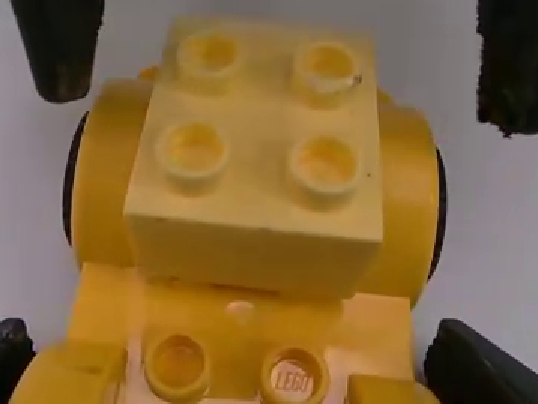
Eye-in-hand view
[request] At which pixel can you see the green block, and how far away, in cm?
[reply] not visible
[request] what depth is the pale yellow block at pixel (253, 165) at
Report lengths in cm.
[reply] 7.8 cm
